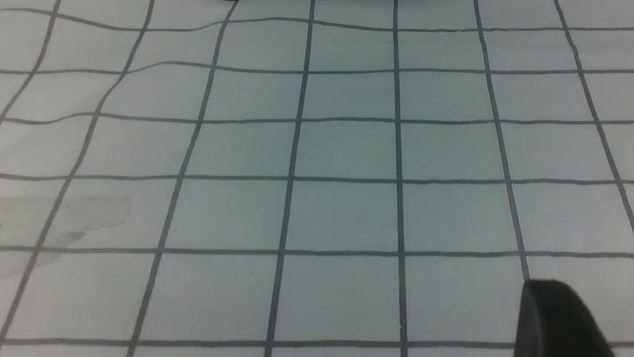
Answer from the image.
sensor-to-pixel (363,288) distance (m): 0.313
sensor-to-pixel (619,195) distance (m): 0.346
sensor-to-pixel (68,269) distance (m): 0.334
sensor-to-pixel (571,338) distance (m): 0.092
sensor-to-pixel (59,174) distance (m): 0.387
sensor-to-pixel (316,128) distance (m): 0.403
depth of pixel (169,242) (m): 0.342
